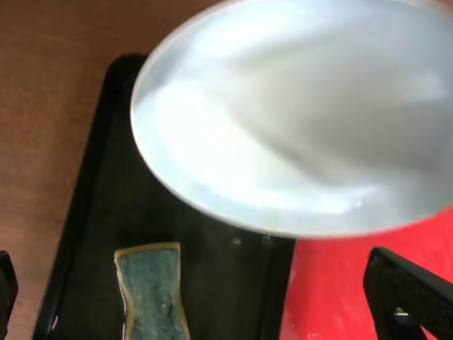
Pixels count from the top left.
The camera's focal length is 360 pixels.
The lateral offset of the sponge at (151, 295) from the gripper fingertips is 3.4cm left.
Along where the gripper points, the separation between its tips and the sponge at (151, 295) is 13.4cm.
